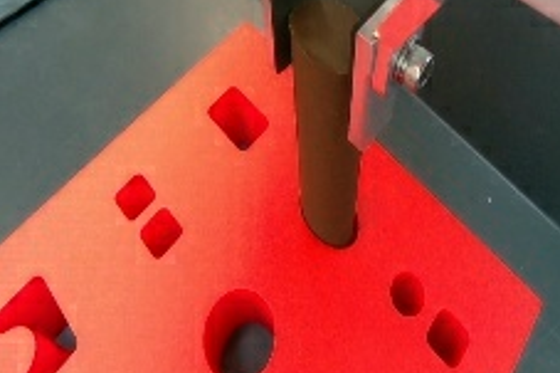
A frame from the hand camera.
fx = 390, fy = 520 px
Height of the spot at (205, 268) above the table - 2.0 inches
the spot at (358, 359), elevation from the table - 1.9 inches
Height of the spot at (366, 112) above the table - 5.7 inches
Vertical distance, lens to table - 9.7 inches
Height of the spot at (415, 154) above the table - 0.0 inches
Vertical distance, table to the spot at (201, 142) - 1.9 inches
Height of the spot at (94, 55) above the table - 0.0 inches
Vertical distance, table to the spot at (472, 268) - 1.9 inches
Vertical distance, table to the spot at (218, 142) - 1.9 inches
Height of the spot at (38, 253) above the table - 2.0 inches
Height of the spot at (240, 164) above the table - 1.9 inches
